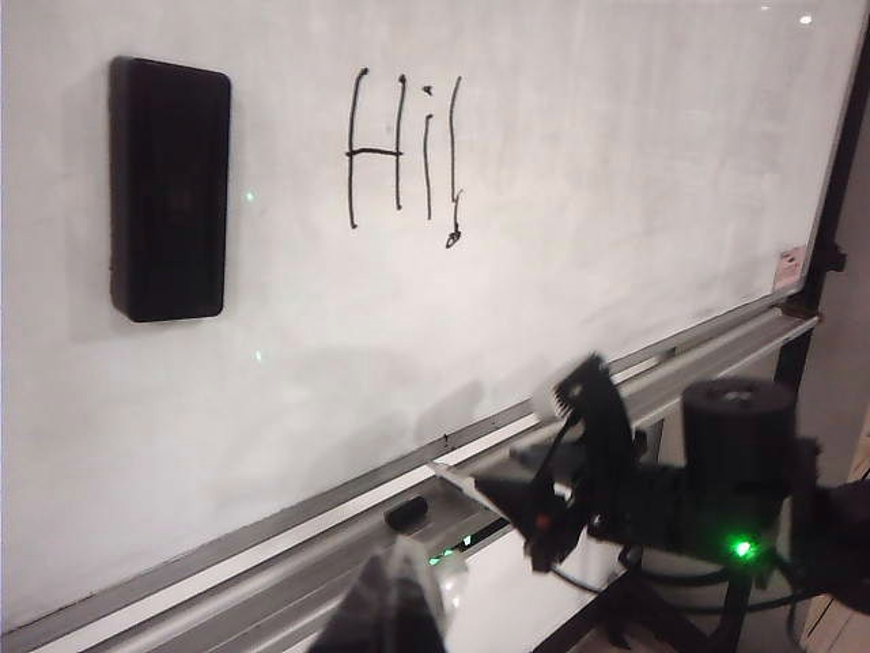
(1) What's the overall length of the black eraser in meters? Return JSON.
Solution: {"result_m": 0.125}
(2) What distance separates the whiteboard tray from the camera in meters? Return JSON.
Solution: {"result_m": 0.812}
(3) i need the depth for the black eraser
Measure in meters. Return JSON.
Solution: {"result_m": 0.304}
